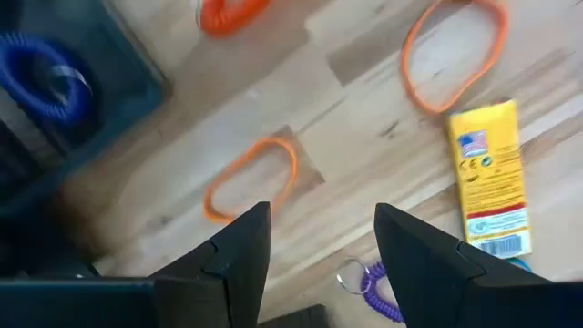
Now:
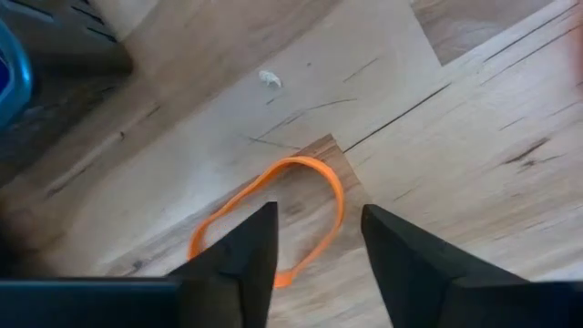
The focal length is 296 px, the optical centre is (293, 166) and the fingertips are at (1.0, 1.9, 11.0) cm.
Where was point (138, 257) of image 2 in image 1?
[165, 215]
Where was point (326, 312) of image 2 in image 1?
[290, 240]
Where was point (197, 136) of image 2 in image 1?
[209, 130]
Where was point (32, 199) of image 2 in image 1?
[89, 179]
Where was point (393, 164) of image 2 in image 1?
[323, 140]
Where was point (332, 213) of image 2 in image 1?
[291, 172]
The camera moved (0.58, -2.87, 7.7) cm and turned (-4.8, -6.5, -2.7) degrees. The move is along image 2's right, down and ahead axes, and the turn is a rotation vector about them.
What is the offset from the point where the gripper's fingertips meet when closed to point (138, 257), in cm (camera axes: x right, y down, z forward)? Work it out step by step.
Match in image 1: (165, 215)
Lens distortion: small
Corrected for the turn = (165, 215) rotated by (4.8, 6.5, 2.7) degrees = (203, 183)
Disparity in y = 183 − 257 = -74 px
Pixels from centre = 183 − 166 = 17 px
Depth = (focal length × move down − pixels from centre × move ahead) ÷ disparity = (296 × (-2.87) − 17 × 7.7) ÷ (-74) = (-849.52 − 130.9) ÷ (-74) = -980.42 ÷ (-74) = 13.2 cm
Right of the camera = (x − centre x) × depth ÷ focal length = (138 − 293) × 13.2 ÷ 296 = -6.9 cm
Down from the camera = (y − centre y) × depth ÷ focal length = (257 − 166) × 13.2 ÷ 296 = 4.1 cm
Offset = (right, down, depth) − fingertips = (-6.9, 4.1, 13.2) − (1.0, 1.9, 11.0) = (-7.9, 2.2, 2.2) cm
Would the fingertips close on that exact spot? no
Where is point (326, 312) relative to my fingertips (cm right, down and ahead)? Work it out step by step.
Match in image 1: (290, 240)
Lens distortion: small
Corrected for the turn = (290, 240) rotated by (4.8, 6.5, 2.7) degrees = (321, 215)
Disparity in y = 215 − 312 = -97 px
Pixels from centre = 215 − 166 = 49 px
Depth = (focal length × move down − pixels from centre × move ahead) ÷ disparity = (296 × (-2.87) − 49 × 7.7) ÷ (-97) = (-849.52 − 377.3) ÷ (-97) = -1226.82 ÷ (-97) = 12.6 cm
Right of the camera = (x − centre x) × depth ÷ focal length = (326 − 293) × 12.6 ÷ 296 = 1.4 cm
Down from the camera = (y − centre y) × depth ÷ focal length = (312 − 166) × 12.6 ÷ 296 = 6.2 cm
Offset = (right, down, depth) − fingertips = (1.4, 6.2, 12.6) − (1.0, 1.9, 11.0) = (0.4, 4.3, 1.6) cm
Would the fingertips close on that exact spot? no
